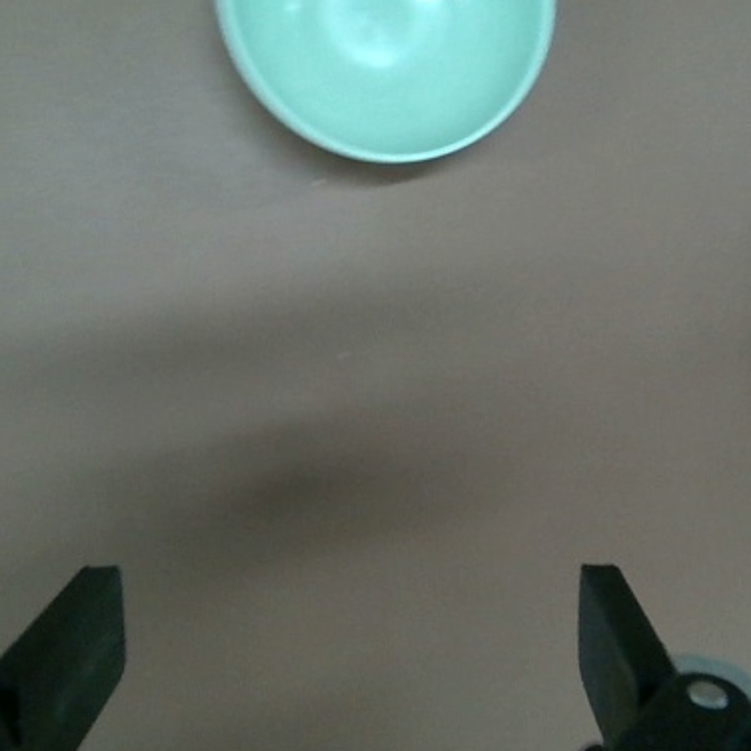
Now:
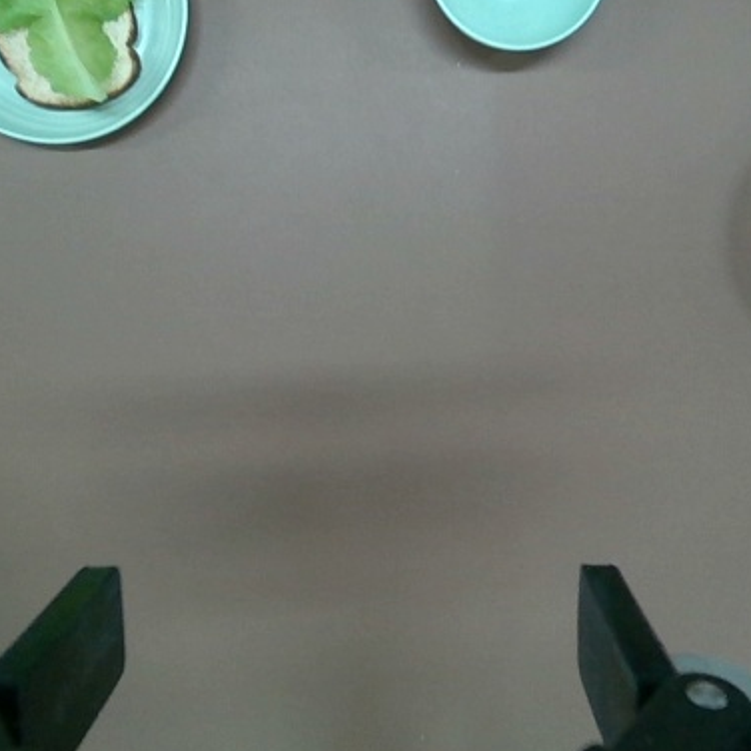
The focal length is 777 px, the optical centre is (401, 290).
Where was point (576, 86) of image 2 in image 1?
[514, 188]
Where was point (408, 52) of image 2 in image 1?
[230, 175]
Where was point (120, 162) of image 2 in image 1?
out of view
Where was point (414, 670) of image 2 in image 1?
out of view
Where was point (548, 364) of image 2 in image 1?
[536, 624]
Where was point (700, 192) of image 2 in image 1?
[721, 318]
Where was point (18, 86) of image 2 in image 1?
out of view
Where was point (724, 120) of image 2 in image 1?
[740, 204]
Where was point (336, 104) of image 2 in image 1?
[118, 282]
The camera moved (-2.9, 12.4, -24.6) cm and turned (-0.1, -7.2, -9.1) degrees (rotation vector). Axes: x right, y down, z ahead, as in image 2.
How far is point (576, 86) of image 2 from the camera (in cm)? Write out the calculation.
Match in image 1: (514, 188)
Lens distortion: small
With the camera's turn undone = (514, 188) rotated by (0.1, 7.2, 9.1) degrees = (631, 211)
Parallax in y = 211 - 86 = 125 px
Pixels from centre = 211 - 290 = -79 px
Depth = (focal length * move down - pixels from centre * move ahead) / parallax = (777 * 12.4 - (-79) * (-24.6)) / 125 = (9634.8 - 1943.4) / 125 = 7691.4 / 125 = 61.5 cm
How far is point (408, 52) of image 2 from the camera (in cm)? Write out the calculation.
Match in image 1: (230, 175)
Lens distortion: small
With the camera's turn undone = (230, 175) rotated by (0.1, 7.2, 9.1) degrees = (350, 158)
Parallax in y = 158 - 52 = 106 px
Pixels from centre = 158 - 290 = -132 px
Depth = (focal length * move down - pixels from centre * move ahead) / parallax = (777 * 12.4 - (-132) * (-24.6)) / 106 = (9634.8 - 3247.2) / 106 = 6387.6 / 106 = 60.3 cm
